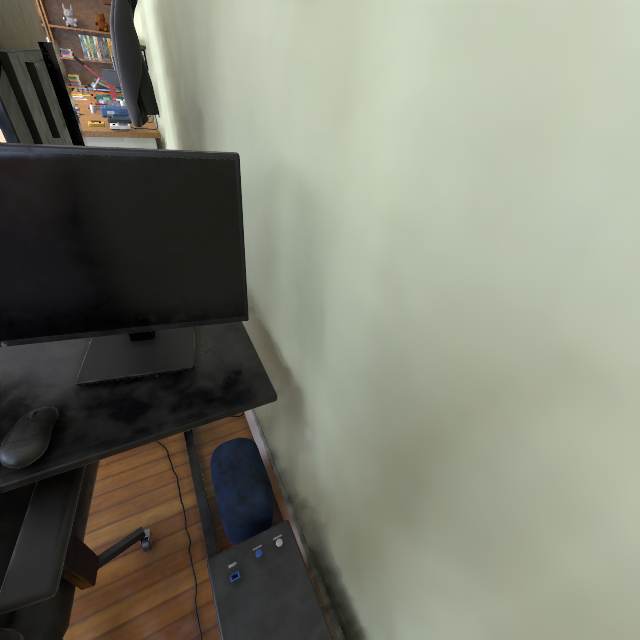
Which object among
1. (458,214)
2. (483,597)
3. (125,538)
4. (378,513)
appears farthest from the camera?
(125,538)

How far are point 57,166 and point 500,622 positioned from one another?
756mm

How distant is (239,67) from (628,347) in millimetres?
752

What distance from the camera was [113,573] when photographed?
3.308 ft

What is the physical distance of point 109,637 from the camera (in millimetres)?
899

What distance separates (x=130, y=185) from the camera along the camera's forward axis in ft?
1.590

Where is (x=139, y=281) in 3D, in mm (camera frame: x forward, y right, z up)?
(582, -331, 71)

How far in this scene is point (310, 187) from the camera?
0.463 meters

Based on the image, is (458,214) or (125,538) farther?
(125,538)

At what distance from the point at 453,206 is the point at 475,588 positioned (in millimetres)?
380

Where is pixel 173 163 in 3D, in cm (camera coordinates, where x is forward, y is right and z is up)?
(48.3, -22.3, 23.9)

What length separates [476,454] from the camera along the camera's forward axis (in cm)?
28.8

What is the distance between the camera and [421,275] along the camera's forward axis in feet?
0.988

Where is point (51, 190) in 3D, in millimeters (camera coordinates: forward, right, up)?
(460, -390, 188)

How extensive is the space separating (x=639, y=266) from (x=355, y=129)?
0.928ft

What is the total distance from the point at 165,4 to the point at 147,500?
6.047 ft

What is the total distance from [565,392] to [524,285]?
0.075 meters

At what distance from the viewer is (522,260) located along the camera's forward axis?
21.4 centimetres

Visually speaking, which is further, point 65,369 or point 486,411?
point 65,369

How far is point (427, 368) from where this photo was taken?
1.055ft

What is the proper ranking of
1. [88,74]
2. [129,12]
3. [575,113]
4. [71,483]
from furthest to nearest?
[88,74] > [129,12] > [71,483] > [575,113]

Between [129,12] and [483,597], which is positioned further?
[129,12]

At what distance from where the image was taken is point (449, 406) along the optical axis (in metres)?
0.305
